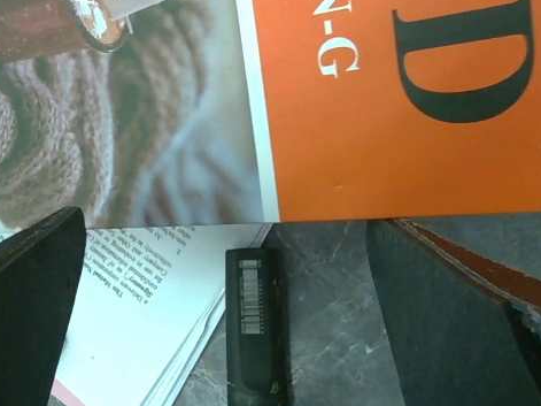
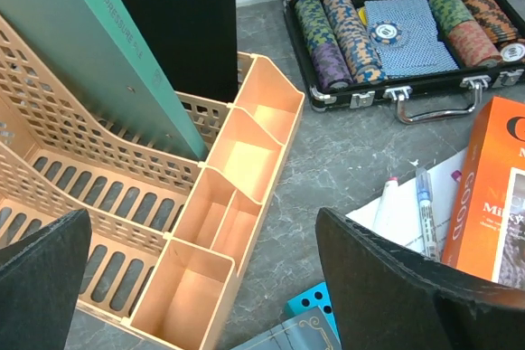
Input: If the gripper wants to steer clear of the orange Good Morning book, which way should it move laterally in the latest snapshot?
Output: Left
